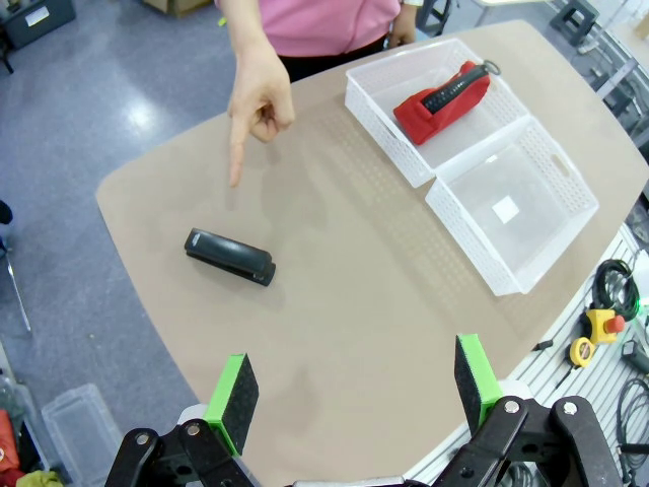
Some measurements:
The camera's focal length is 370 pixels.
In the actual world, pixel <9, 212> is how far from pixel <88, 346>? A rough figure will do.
around 710 mm

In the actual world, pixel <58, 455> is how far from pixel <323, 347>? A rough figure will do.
around 1368 mm

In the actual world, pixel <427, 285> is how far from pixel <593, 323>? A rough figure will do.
around 479 mm

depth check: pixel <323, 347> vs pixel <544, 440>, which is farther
pixel <323, 347>

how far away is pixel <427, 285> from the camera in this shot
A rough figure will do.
around 520 mm

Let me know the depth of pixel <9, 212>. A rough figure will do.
around 1178 mm

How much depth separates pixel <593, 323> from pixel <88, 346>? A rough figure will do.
around 544 mm

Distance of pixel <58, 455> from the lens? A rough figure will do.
around 1007 mm

